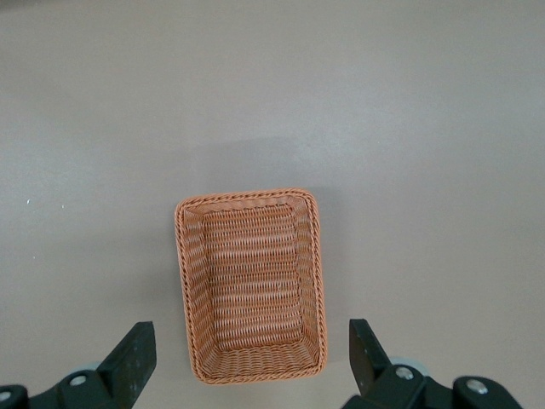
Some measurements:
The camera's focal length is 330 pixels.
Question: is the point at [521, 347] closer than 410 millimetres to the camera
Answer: no

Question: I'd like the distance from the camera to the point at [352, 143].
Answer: 60.3 centimetres

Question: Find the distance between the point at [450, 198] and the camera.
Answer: 61.0 centimetres

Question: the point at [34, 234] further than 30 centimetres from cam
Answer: yes

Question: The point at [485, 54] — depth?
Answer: 58.5 centimetres

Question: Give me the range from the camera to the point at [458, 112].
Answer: 59.5 centimetres

